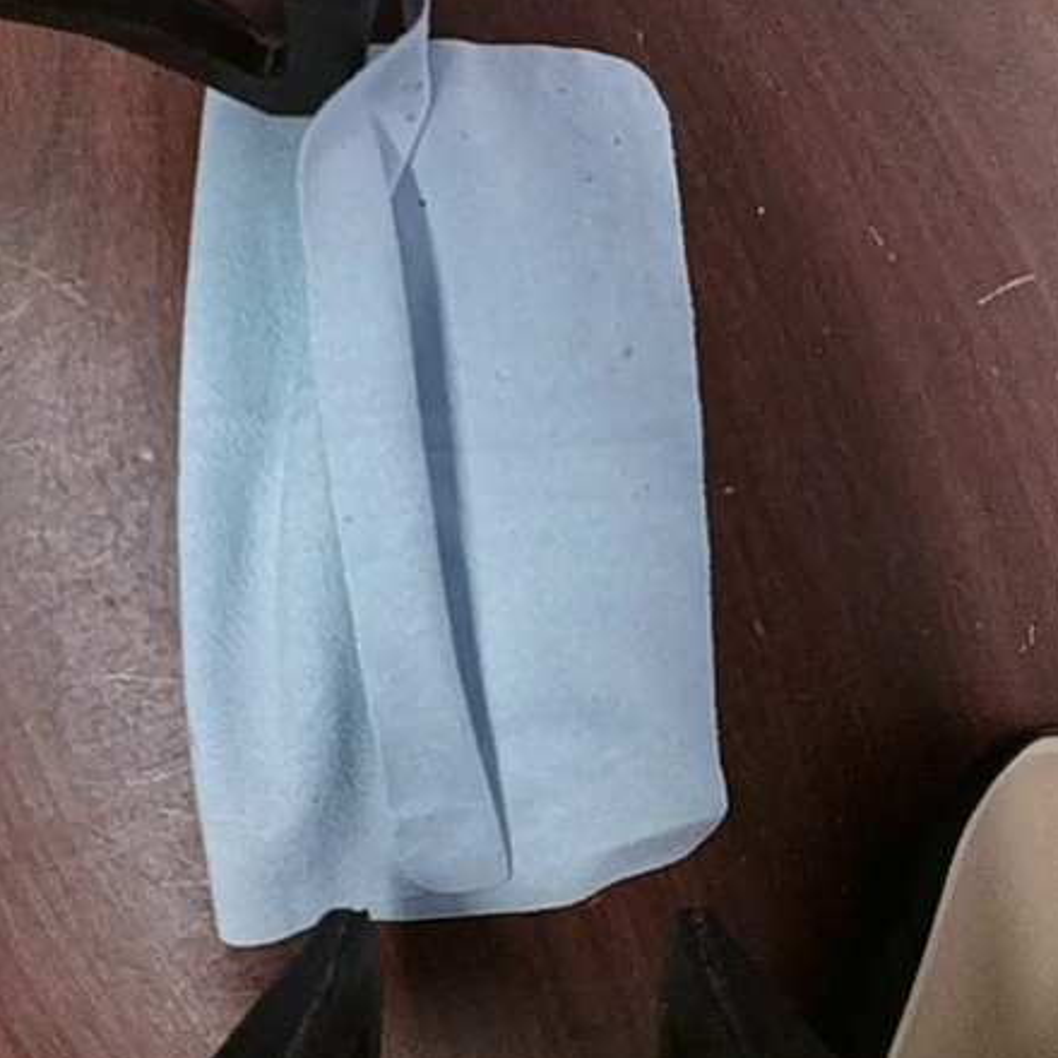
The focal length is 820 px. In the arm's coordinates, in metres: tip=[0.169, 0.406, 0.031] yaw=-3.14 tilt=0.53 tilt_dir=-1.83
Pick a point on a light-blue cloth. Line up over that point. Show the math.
Light-blue cloth: pixel (443, 544)
Spot straight below the gripper: (501, 897)
Offset right in the image: about -0.007 m
Offset up in the image: about 0.052 m
Image right, in the arm's axes = (cos(yaw), sin(yaw)) = (cos(-3.14), sin(-3.14)) = (-1.000, -0.002)
Image up, in the arm's axes = (-sin(yaw), cos(yaw)) = (0.002, -1.000)
Move = offset right * image right + offset up * image up = -0.007 * (-1.000, -0.002) + 0.052 * (0.002, -1.000) = (0.007, -0.052) m
New position = tip + move = (0.169, 0.406) + (0.007, -0.052) = (0.176, 0.354) m
Distance to move = sqrt(0.007^2 + (-0.052)^2) = 0.052 m
Lined up before the move (within 0.02 m)? 0.052 >= 0.02, so no
